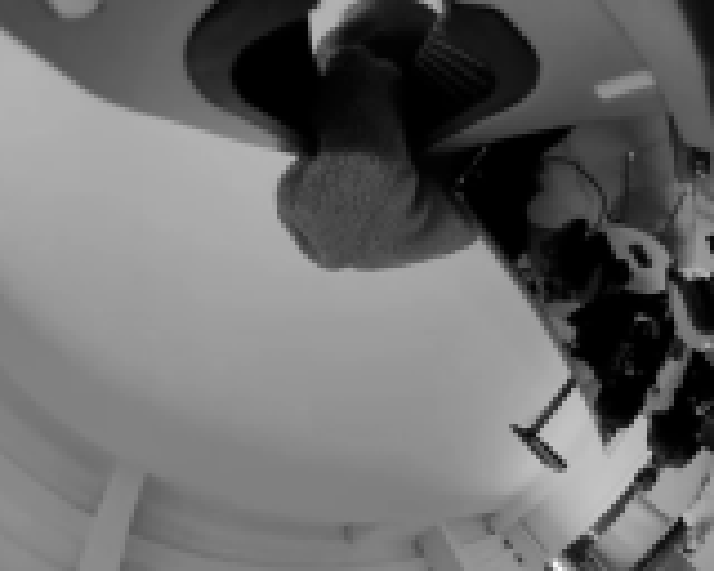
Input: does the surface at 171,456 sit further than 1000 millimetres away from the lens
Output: no
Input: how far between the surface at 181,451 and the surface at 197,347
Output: ~411 millimetres
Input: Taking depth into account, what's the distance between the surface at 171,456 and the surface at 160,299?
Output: Looks like 541 millimetres.
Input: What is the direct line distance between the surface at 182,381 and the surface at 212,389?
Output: It's about 80 millimetres.
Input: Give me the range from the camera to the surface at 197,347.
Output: Estimated at 481 millimetres.
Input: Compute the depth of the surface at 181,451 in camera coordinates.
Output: The surface at 181,451 sits about 554 millimetres away.
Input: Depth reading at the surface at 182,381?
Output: 497 millimetres or so.
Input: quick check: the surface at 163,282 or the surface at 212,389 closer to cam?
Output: The surface at 163,282.
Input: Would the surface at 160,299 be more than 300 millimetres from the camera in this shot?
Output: yes
